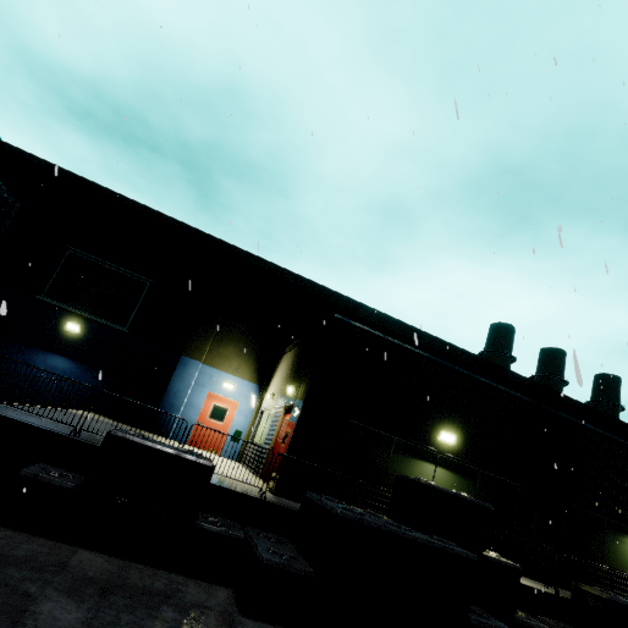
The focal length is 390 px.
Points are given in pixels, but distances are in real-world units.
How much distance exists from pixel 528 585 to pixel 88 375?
16.9 m

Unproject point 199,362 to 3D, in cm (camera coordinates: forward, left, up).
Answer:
(1742, 517, -230)

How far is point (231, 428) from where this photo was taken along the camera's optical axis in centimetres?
1728

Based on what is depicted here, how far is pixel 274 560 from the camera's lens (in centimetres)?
598

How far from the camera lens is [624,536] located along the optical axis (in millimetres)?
12709

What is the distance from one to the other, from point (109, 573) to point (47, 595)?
47.7 inches

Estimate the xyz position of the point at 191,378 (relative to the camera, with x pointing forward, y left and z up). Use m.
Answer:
(17.14, 5.48, -2.97)

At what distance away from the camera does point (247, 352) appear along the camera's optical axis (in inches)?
725

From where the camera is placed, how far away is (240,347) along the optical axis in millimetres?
18364

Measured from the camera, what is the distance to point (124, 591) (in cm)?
509

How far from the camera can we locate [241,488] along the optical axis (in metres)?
8.55

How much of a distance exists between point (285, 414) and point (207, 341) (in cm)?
648

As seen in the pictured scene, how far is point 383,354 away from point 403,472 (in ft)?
11.1

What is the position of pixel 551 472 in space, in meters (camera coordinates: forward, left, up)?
(12.09, -7.41, -5.03)

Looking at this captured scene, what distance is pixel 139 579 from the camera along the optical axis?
18.4 feet

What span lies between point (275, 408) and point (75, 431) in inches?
317

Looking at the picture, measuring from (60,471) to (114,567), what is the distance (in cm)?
199

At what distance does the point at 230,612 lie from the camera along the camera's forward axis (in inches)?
219
